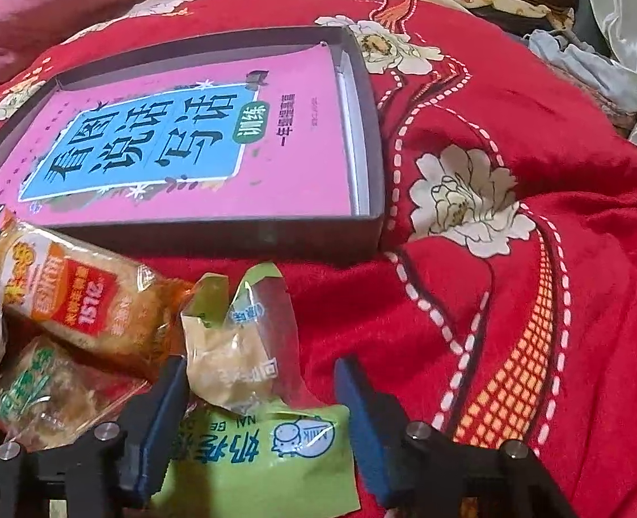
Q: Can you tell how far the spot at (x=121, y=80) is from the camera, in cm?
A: ~26.8 cm
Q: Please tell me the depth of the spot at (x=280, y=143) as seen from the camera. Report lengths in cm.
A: ~19.1 cm
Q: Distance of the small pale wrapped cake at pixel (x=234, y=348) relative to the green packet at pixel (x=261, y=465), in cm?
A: ~3.8 cm
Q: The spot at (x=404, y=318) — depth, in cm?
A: ~12.4 cm
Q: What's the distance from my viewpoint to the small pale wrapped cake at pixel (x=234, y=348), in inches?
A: ~4.1 in
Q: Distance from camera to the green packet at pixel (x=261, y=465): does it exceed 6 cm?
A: yep
